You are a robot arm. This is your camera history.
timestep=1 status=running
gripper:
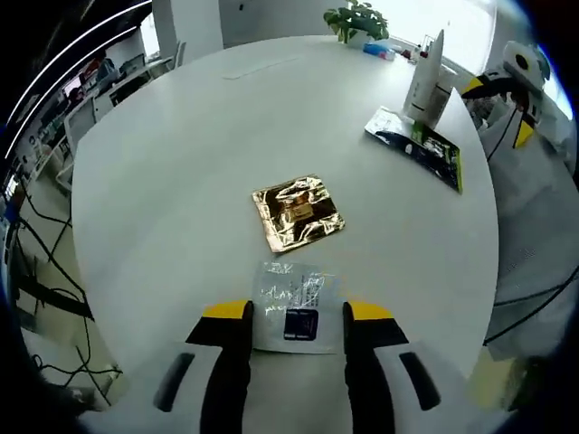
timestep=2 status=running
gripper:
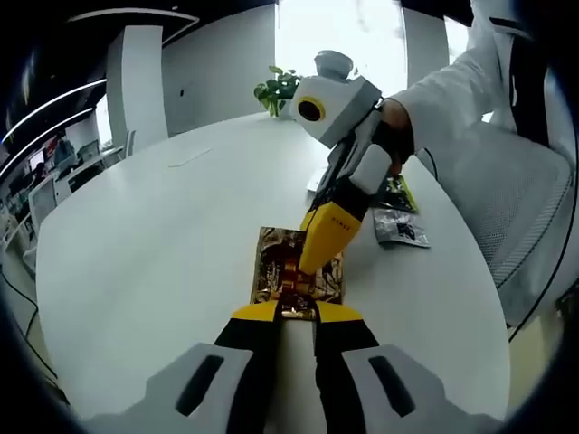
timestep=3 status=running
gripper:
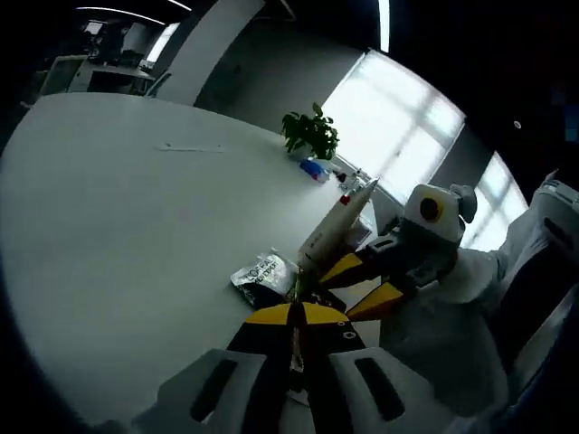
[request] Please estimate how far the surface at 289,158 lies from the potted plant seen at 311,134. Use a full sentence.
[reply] The potted plant seen at 311,134 lies at a distance from the surface at 289,158 of about 19.4 centimeters.
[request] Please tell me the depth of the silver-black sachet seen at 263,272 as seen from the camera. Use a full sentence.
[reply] From the lens, the silver-black sachet seen at 263,272 is about 24.5 centimeters away.
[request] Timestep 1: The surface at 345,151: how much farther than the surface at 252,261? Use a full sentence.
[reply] Relative to the camera, the surface at 345,151 is deeper than the surface at 252,261 by 6.2 centimeters.
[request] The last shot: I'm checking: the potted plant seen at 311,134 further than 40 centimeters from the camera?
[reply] Yes
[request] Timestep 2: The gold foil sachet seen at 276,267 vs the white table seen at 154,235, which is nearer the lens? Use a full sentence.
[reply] Of the gold foil sachet seen at 276,267 and the white table seen at 154,235, the lower depth value goes to the gold foil sachet.
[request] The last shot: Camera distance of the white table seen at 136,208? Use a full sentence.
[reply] In camera coordinates, the white table seen at 136,208 has a depth of 19.0 centimeters.
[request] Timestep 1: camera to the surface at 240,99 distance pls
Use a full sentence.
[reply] The distance from the camera to the surface at 240,99 is 27.9 centimeters.
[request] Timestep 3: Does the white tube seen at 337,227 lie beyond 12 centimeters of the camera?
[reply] Yes
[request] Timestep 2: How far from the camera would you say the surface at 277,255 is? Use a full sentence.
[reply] Along the camera's viewing axis, the surface at 277,255 is 13.1 centimeters out.
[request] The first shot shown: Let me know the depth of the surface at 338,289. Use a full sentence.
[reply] From the lens, the surface at 338,289 is about 12.8 centimeters away.
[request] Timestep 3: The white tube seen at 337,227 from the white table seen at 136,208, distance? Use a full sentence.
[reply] Measured point to point, the white tube seen at 337,227 and the white table seen at 136,208 are 27.7 centimeters apart.
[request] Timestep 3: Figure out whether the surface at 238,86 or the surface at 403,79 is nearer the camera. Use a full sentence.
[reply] Checking the surface at 403,79 against the surface at 238,86, the one with less depth is the surface at 403,79.
